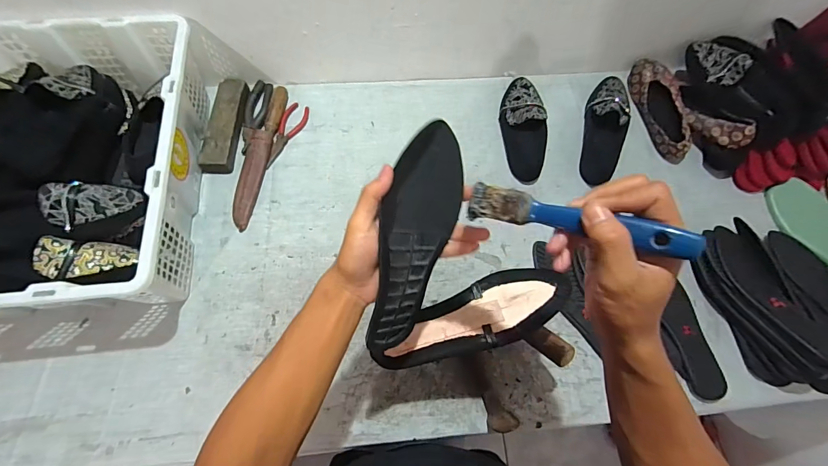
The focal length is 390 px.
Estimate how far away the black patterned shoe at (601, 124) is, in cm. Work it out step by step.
Edge pixels: (611, 75), (600, 184)
Actual size across the view ≈ 21.9 cm
Size in pixels = √((611 - 600)² + (184 - 75)²) = 110 px
Distance = focal length · actual size / size in pixels = 390 · 21.9 / 110 = 77.6 cm
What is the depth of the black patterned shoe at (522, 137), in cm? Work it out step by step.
Edge pixels: (523, 77), (523, 184)
Actual size across the view ≈ 21.5 cm
Size in pixels = 184 - 77 = 107 px
Distance = focal length · actual size / size in pixels = 390 · 21.5 / 107 = 78.4 cm
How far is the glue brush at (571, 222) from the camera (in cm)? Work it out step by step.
Edge pixels: (469, 200), (705, 244)
Actual size across the view ≈ 17.5 cm
Size in pixels = √((705 - 469)² + (244 - 200)²) = 240 px
Distance = focal length · actual size / size in pixels = 390 · 17.5 / 240 = 28.4 cm
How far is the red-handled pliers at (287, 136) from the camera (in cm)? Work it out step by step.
Edge pixels: (298, 104), (266, 169)
Actual size across the view ≈ 14.2 cm
Size in pixels = √((298 - 266)² + (169 - 104)²) = 72 px
Distance = focal length · actual size / size in pixels = 390 · 14.2 / 72 = 76.9 cm
